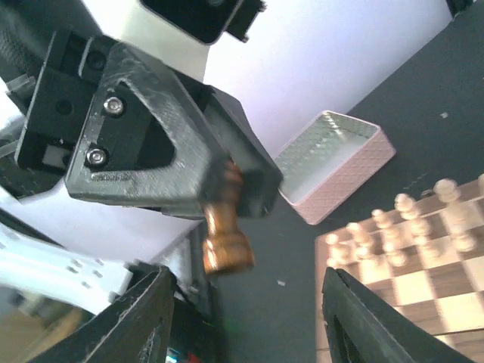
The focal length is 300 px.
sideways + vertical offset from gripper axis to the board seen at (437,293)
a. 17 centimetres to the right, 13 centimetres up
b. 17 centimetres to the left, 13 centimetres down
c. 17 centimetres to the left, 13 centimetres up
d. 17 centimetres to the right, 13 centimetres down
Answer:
d
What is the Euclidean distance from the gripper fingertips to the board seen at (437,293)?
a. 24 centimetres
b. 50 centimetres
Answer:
a
